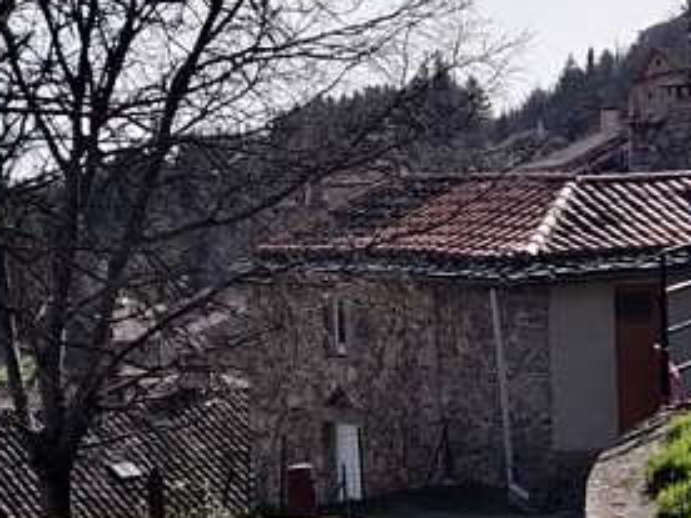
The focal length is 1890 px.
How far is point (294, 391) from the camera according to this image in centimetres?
2885

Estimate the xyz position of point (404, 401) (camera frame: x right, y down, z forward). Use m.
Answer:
(0.81, 1.97, 26.04)

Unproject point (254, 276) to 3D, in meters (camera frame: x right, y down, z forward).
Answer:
(-0.98, 0.19, 20.24)

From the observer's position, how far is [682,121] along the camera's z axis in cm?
3543

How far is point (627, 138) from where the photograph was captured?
1575 inches

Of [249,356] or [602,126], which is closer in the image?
[249,356]

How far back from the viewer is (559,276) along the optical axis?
2330 cm

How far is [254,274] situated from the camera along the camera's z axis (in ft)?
65.7

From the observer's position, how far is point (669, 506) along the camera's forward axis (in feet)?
32.2

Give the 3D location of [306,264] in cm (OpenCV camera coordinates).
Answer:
(-47, 6, 2284)

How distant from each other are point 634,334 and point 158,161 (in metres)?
8.22

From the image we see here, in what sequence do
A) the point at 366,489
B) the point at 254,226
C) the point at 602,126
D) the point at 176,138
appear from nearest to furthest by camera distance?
the point at 176,138 → the point at 254,226 → the point at 366,489 → the point at 602,126

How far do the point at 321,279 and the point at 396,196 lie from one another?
2080mm

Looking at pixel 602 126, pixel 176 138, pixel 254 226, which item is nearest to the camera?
pixel 176 138

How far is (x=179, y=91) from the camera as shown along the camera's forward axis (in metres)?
17.6

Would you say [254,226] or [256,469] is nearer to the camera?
[254,226]

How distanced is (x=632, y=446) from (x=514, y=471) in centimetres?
1106

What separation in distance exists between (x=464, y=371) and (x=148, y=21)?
27.3 ft

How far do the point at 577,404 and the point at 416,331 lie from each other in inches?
114

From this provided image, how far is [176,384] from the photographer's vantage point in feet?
89.7

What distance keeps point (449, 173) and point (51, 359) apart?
238 inches

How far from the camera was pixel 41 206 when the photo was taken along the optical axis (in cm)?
1373

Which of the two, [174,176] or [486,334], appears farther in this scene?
[486,334]
